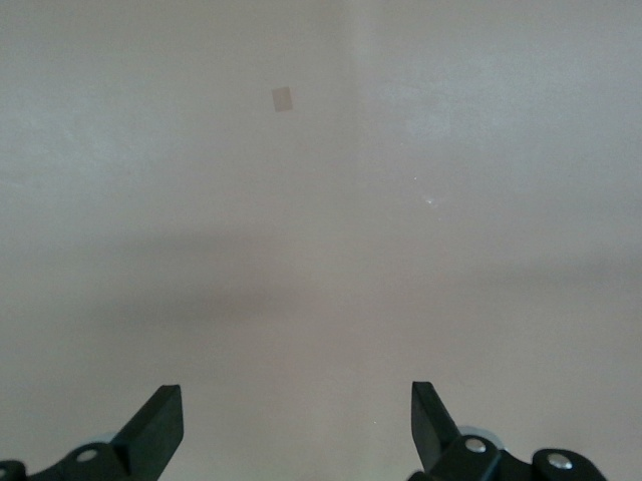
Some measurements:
range to pixel [310, 289]: 57.4 cm
sensor-to-pixel [147, 330] distance: 58.8 cm
range to pixel [341, 48]: 50.2 cm
measured depth of pixel [119, 76]: 50.8 cm
3D distance between pixel [341, 48] and pixel [58, 48]: 36.7 cm
